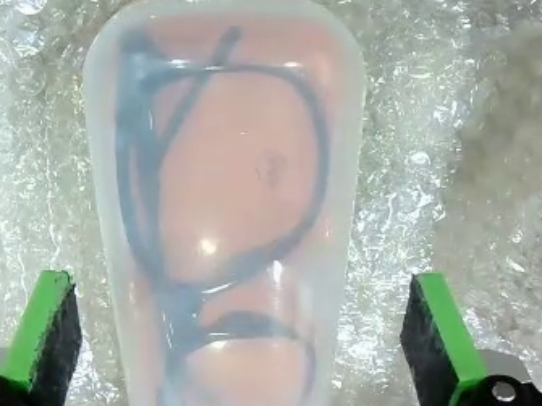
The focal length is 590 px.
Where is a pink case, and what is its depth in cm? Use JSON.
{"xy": [224, 228], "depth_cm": 14.2}
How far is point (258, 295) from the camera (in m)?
0.15
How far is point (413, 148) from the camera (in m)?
0.16
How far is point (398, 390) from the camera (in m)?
0.19
